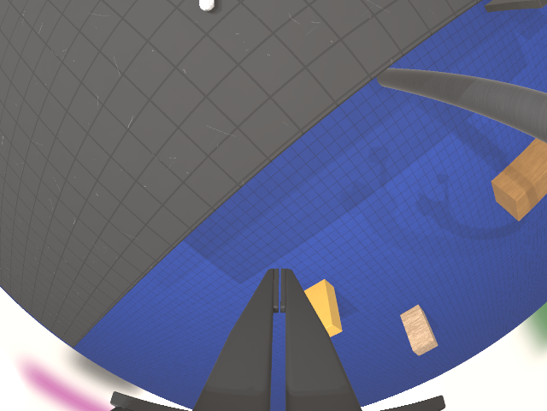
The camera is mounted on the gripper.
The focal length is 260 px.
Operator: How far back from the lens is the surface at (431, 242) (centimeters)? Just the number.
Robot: 144.4
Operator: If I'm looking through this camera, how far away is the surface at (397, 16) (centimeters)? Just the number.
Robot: 16.5
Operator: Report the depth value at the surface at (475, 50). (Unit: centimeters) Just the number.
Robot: 85.3
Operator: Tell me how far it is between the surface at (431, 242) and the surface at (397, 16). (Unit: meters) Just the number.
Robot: 1.626
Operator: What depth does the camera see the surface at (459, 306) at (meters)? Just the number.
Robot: 1.821
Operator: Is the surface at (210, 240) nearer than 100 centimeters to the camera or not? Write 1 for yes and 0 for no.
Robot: 0
